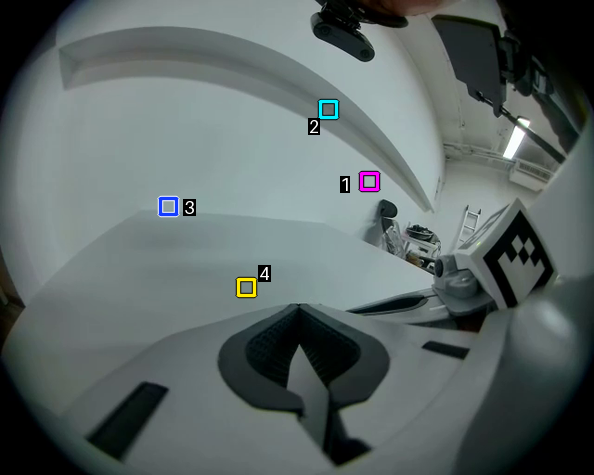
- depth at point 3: 0.47 meters
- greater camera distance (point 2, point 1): point 1
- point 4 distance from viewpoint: 0.23 meters
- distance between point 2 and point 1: 0.69 meters
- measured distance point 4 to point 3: 0.58 meters
